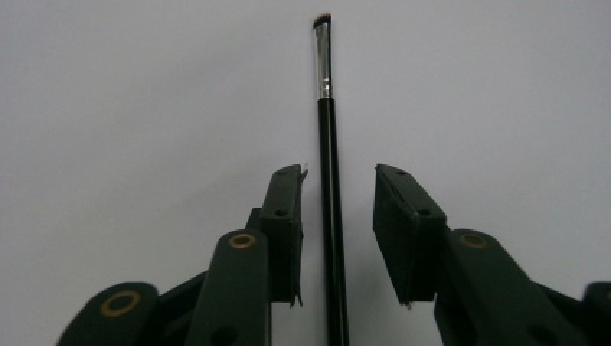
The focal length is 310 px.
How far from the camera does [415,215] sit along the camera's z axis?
2.80 inches

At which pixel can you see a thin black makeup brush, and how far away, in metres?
(326, 144), 0.131 metres

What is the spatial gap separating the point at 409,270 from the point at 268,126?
0.087 m

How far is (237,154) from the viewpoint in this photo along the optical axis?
13.3 centimetres

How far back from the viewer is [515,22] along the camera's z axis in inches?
6.15

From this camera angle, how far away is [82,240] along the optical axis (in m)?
0.121

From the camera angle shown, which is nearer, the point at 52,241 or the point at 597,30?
the point at 52,241

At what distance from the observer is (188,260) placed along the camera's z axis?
4.68 inches

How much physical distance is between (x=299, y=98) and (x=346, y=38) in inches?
1.62

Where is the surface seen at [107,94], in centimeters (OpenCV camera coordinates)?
(-9.1, -3.6, 14.2)

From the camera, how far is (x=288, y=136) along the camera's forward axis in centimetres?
13.6

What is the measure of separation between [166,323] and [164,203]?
2.87 inches

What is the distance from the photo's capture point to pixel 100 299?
56 millimetres

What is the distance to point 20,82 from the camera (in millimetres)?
144

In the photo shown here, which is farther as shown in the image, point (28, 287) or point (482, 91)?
point (482, 91)

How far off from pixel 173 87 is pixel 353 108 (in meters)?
0.083

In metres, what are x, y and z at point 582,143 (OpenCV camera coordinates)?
(0.121, -0.013, 0.135)
